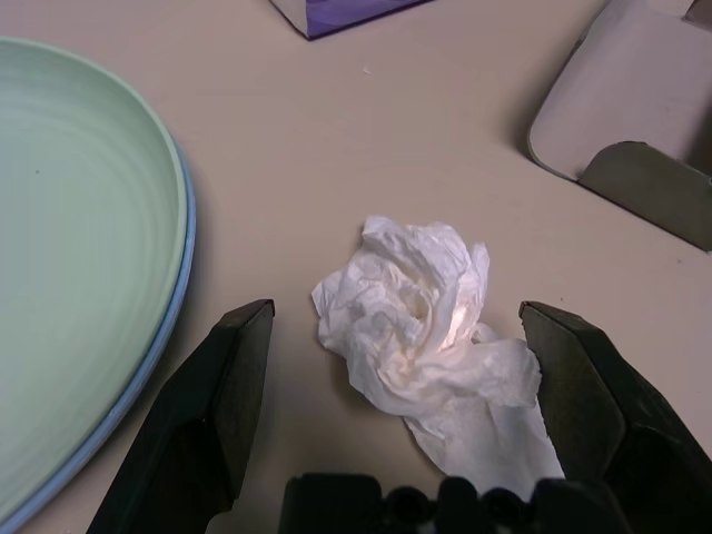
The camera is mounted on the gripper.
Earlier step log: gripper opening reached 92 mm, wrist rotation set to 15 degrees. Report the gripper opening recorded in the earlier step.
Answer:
92 mm
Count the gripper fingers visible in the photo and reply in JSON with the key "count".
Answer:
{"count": 2}
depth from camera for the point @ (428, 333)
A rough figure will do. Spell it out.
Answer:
Twelve centimetres.
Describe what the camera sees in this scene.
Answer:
A crumpled piece of thin white paper lies on a pale tabletop between two dark gripper fingers. Stacked round dishes are partly visible on the left. Part of a purple and white object shows at the top, and a greyish object with a folded-looking flap is at the upper right.
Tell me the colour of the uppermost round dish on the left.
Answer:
It is pale green.
